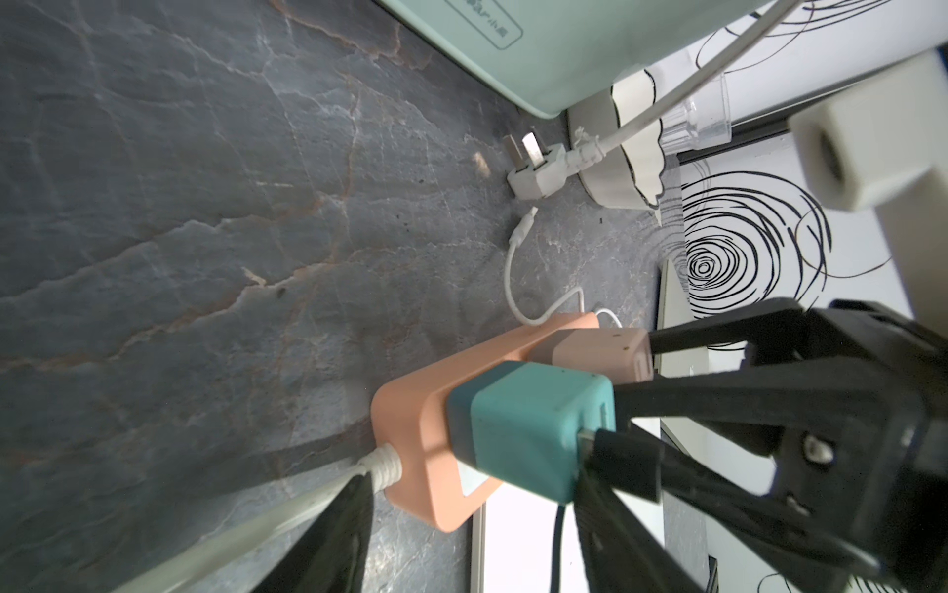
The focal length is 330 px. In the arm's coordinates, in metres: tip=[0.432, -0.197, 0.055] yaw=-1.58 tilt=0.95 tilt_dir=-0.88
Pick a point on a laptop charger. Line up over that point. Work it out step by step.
Laptop charger: pixel (529, 426)
Where the gripper would land: (414, 463)
Offset right in the picture ~ 0.011 m
Offset up in the picture ~ 0.016 m
Picture right, in the arm's axes = (cos(yaw), sin(yaw)) = (cos(-1.58), sin(-1.58)) = (-0.009, -1.000)
Picture up, in the arm's axes = (-sin(yaw), cos(yaw)) = (1.000, -0.009)
Move = offset right * picture right + offset up * picture up = 0.011 * (-0.009, -1.000) + 0.016 * (1.000, -0.009) = (0.016, -0.011) m
Goal = tip + move = (0.432, -0.197) + (0.016, -0.011) = (0.448, -0.208) m
Distance to move = sqrt(0.016**2 + (-0.011)**2) = 0.019 m
Lined up already (within 0.02 m)? 0.019 < 0.02, so yes
